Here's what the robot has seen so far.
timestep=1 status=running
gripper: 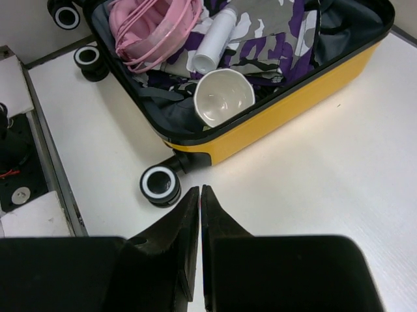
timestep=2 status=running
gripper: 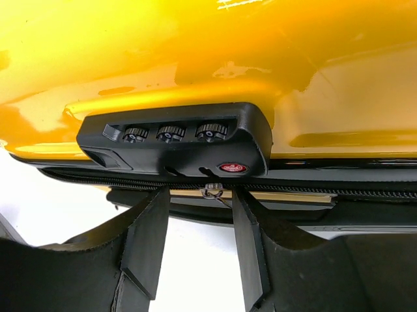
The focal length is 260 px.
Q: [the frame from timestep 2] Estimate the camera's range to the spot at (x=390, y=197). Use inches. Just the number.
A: 4.8
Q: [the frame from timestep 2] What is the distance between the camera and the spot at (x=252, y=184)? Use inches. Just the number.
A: 5.3
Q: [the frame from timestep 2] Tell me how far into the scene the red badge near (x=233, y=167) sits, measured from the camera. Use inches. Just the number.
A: 4.5
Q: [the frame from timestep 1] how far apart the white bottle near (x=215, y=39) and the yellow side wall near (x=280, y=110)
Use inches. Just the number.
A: 7.2
